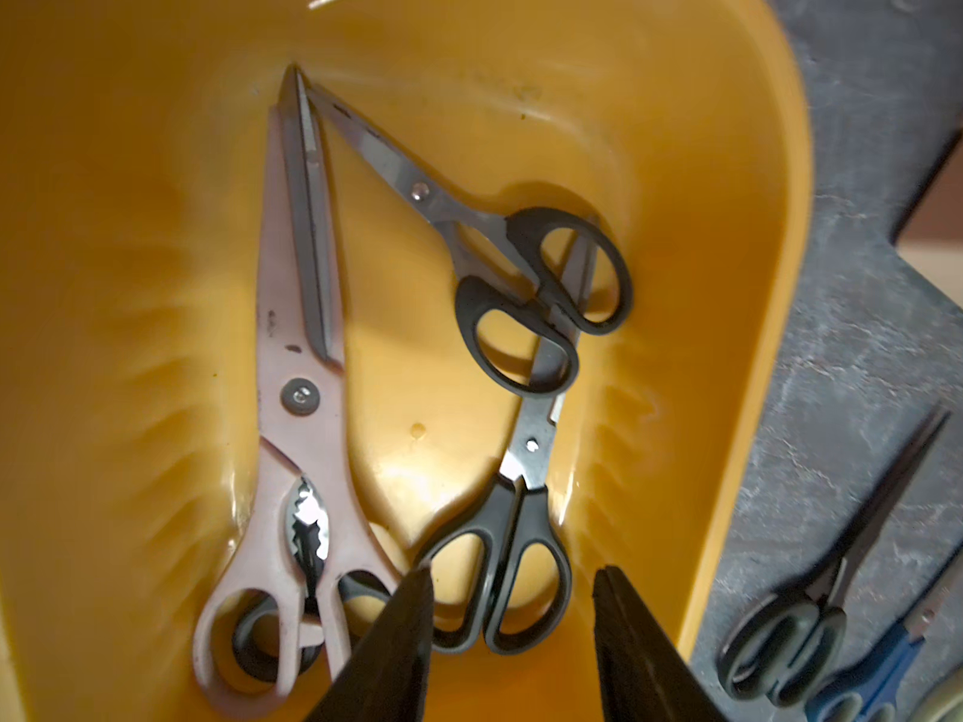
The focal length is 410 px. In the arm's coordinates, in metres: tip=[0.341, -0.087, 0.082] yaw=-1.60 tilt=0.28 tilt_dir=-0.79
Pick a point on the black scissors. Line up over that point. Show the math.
Black scissors: pixel (515, 231)
Going straight down, the gripper lands at: (480, 450)
Offset right in the picture ≈ 0.014 m
Offset up in the picture ≈ 0.076 m
Picture right, in the arm's axes = (cos(yaw), sin(yaw)) = (cos(-1.60), sin(-1.60)) = (-0.029, -1.000)
Picture up, in the arm's axes = (-sin(yaw), cos(yaw)) = (1.000, -0.029)
Move = offset right * picture right + offset up * picture up = 0.014 * (-0.029, -1.000) + 0.076 * (1.000, -0.029) = (0.076, -0.016) m
New position = tip + move = (0.341, -0.087) + (0.076, -0.016) = (0.417, -0.103) m
Distance to move = sqrt(0.076^2 + (-0.016)^2) = 0.078 m
Already lined up (within 0.02 m)? 0.078 >= 0.02, so no
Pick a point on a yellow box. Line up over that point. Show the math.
Yellow box: pixel (635, 106)
Going straight down, the gripper lands at: (480, 450)
Offset right in the picture ≈ 0.047 m
Offset up in the picture ≈ 0.109 m
Picture right, in the arm's axes = (cos(yaw), sin(yaw)) = (cos(-1.60), sin(-1.60)) = (-0.029, -1.000)
Picture up, in the arm's axes = (-sin(yaw), cos(yaw)) = (1.000, -0.029)
Move = offset right * picture right + offset up * picture up = 0.047 * (-0.029, -1.000) + 0.109 * (1.000, -0.029) = (0.108, -0.050) m
New position = tip + move = (0.341, -0.087) + (0.108, -0.050) = (0.449, -0.137) m
Distance to move = sqrt(0.108^2 + (-0.050)^2) = 0.119 m
Already lined up (within 0.02 m)? 0.119 >= 0.02, so no
